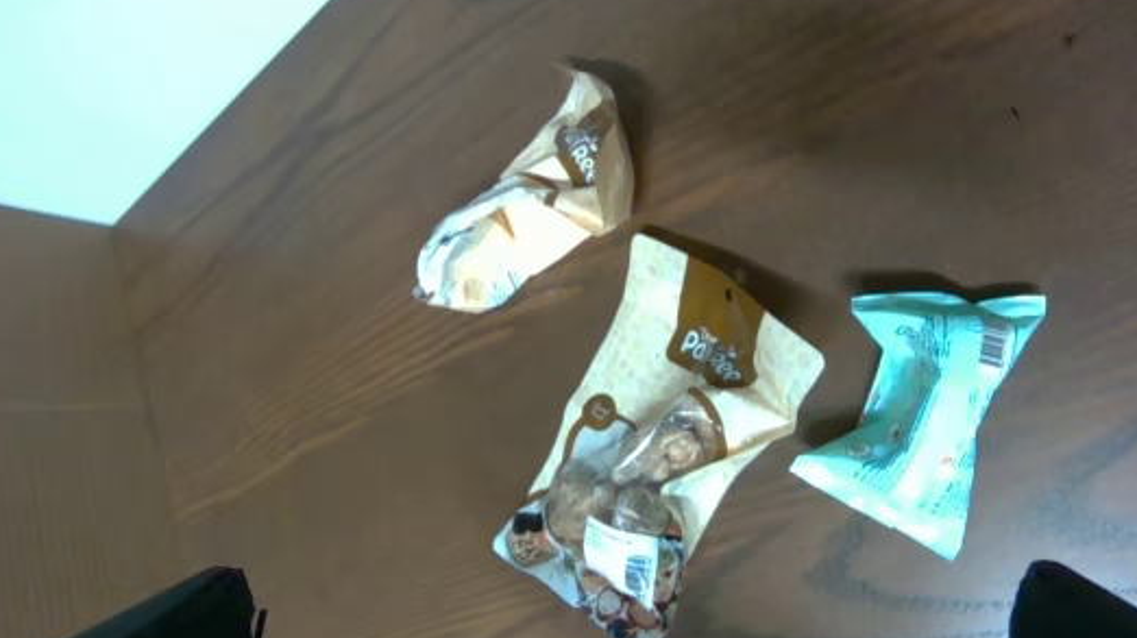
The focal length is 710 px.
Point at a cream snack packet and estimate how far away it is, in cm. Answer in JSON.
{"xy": [702, 373], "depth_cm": 40.2}
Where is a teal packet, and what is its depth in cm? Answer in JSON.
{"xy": [896, 467], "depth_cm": 32.3}
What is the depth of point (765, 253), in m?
0.405
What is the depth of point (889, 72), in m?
0.374
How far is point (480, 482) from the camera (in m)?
0.503
